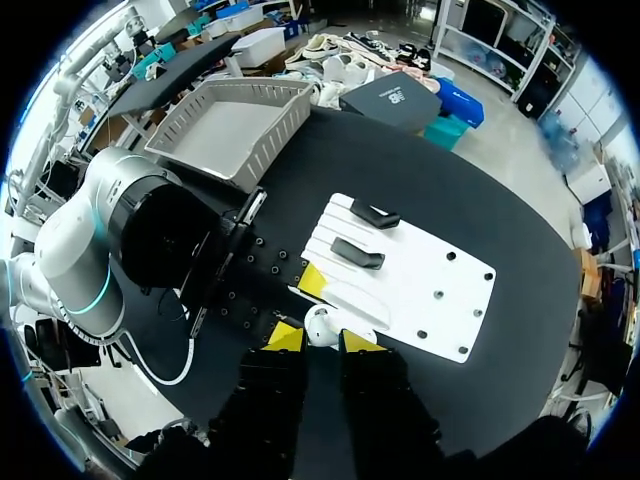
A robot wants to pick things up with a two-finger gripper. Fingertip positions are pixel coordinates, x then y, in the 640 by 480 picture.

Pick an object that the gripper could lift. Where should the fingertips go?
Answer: [[349, 271], [361, 243]]

